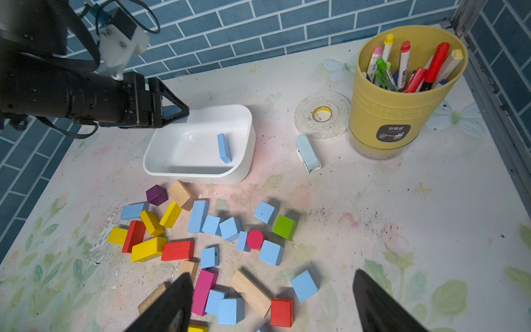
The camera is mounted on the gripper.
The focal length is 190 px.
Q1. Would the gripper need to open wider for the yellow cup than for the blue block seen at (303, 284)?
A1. Yes

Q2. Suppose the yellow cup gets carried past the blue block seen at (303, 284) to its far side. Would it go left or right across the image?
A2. Left

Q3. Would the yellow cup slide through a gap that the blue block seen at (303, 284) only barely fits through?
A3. No

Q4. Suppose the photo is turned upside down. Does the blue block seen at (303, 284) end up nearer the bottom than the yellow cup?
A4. No

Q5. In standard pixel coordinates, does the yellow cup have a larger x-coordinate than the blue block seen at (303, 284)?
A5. Yes

